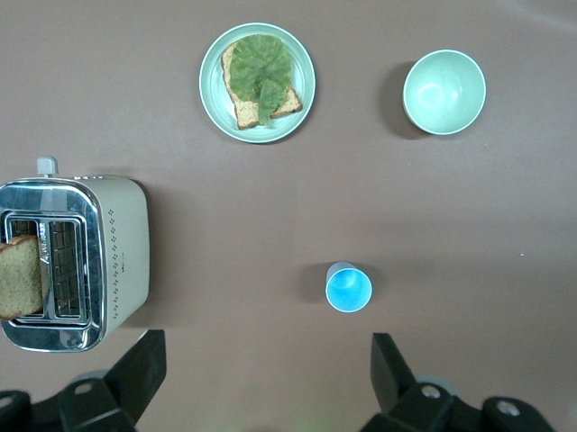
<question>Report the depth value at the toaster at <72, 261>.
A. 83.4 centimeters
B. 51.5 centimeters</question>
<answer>B.</answer>
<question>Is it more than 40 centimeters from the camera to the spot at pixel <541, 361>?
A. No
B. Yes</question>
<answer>B.</answer>
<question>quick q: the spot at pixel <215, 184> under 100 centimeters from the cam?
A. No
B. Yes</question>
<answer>B.</answer>
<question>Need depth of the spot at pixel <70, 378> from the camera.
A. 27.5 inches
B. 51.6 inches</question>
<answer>A.</answer>
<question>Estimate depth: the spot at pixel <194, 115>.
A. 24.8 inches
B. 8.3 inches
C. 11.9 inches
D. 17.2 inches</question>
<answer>A.</answer>
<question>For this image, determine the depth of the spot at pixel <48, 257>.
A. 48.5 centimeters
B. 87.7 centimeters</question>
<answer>A.</answer>
